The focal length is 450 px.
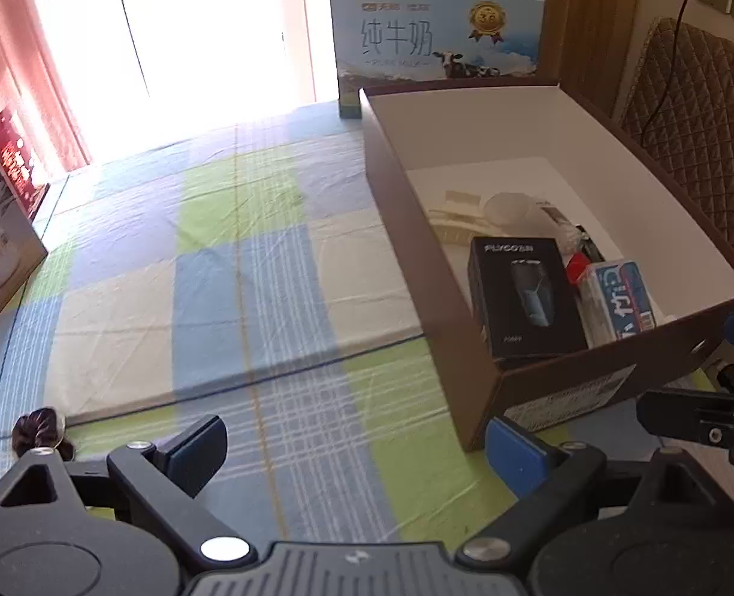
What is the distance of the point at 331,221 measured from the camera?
47.6 centimetres

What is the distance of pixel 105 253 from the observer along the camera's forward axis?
18.38 inches

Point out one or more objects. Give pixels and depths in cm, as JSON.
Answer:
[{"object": "brown box", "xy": [546, 393], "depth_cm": 24.9}, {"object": "quilted chair", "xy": [725, 130], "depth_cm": 54.1}, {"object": "black FLYCO carton", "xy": [522, 298], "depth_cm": 34.2}]

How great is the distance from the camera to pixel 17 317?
40.9 centimetres

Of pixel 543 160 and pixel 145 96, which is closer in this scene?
pixel 543 160

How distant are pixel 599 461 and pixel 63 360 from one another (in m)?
0.456

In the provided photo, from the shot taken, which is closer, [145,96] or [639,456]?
[639,456]

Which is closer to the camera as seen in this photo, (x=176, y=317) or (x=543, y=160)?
(x=176, y=317)

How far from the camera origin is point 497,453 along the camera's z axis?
0.399ft

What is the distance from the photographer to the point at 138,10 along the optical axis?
3.906 feet

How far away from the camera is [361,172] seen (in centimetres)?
53.3

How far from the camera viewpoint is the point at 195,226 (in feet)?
1.590

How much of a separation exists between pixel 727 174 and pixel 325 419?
0.752 metres

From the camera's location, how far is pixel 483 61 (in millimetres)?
520

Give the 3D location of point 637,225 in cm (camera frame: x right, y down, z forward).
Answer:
(26.8, -7.4, 38.3)

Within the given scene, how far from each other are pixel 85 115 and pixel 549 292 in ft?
4.920

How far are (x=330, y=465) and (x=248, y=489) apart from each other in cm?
6.3

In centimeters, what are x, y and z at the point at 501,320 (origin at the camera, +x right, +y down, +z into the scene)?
(10.2, 1.7, 33.0)
